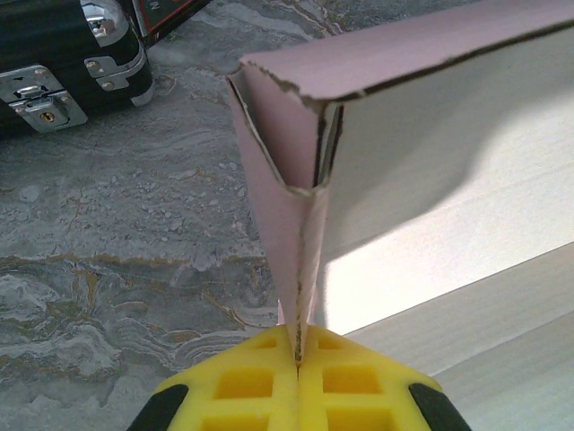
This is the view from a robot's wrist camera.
Input: move needed by the fingertips to reach the black case seen at x=63, y=53, gripper frame
Tell me briefly.
Output: Estimate: 104 mm left, 70 mm up and 101 mm forward.
